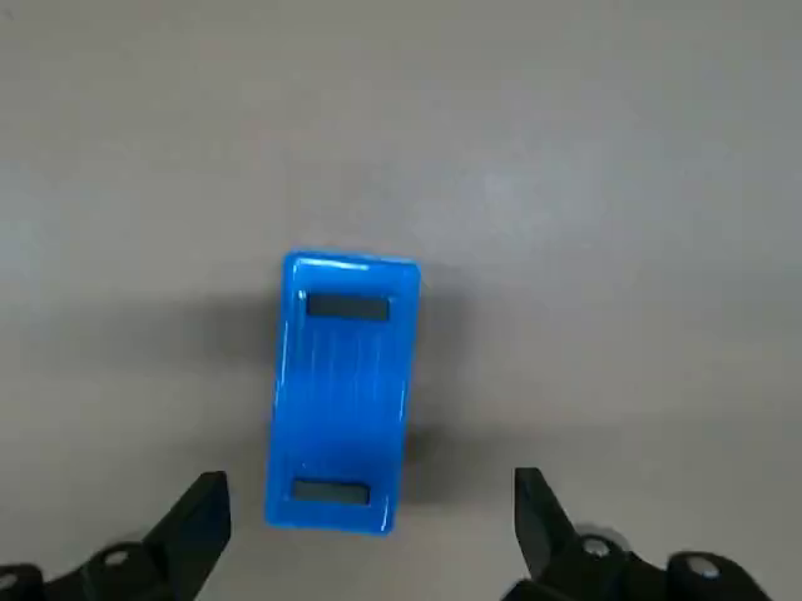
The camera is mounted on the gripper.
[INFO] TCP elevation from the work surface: 6.3 centimeters
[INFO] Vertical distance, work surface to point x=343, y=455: 3.4 centimeters
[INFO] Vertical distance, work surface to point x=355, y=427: 3.4 centimeters
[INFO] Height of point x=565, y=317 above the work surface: 0.0 centimeters
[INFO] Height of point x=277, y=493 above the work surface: 3.4 centimeters
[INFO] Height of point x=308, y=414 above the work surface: 3.5 centimeters
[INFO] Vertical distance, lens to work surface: 21.3 centimeters
